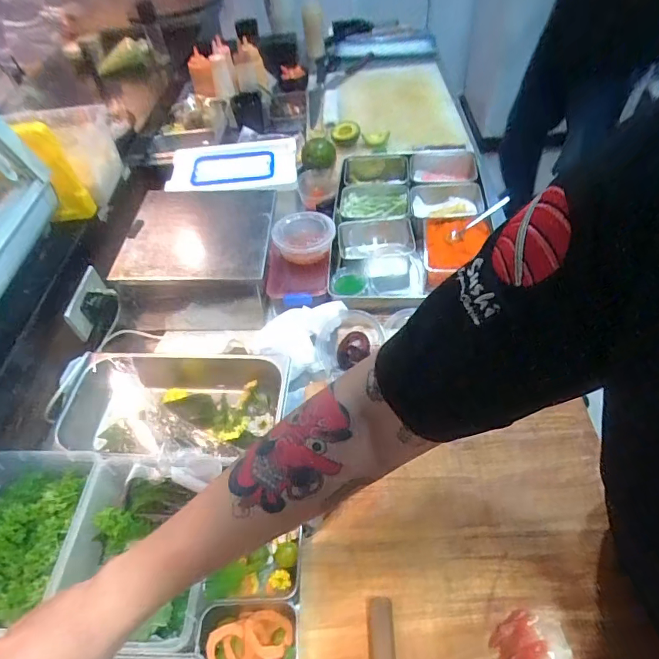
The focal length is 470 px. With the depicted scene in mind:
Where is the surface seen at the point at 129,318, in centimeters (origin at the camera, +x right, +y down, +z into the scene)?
(-35.4, -2.0, 82.5)

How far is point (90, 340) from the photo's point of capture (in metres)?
0.797

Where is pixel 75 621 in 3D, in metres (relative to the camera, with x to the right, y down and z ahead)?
(-0.180, 0.206, 0.330)

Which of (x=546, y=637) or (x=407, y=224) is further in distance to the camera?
(x=407, y=224)

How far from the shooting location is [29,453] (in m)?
0.587

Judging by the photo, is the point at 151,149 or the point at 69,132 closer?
the point at 69,132

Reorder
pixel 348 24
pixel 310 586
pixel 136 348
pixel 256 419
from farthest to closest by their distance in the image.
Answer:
pixel 348 24
pixel 136 348
pixel 256 419
pixel 310 586

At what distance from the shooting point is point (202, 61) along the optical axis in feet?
3.883

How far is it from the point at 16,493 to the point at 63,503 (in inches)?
3.00

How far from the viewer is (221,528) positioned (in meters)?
0.341

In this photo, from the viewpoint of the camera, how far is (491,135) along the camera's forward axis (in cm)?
213.5

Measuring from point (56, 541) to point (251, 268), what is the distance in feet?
1.411

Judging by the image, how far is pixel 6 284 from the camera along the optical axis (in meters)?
0.678

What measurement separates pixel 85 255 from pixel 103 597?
62.5cm

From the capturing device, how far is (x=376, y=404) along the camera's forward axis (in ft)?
1.123

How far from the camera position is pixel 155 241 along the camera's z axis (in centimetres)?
76.3

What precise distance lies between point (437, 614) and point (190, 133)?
1052 mm

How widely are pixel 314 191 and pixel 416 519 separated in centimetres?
69.1

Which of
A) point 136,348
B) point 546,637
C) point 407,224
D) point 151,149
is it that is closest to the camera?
point 546,637

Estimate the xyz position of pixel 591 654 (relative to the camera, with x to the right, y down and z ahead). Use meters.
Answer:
(0.250, 0.310, 0.444)

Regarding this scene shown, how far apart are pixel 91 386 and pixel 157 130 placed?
2.334 feet

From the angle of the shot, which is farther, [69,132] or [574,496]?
[69,132]

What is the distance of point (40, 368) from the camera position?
732 mm
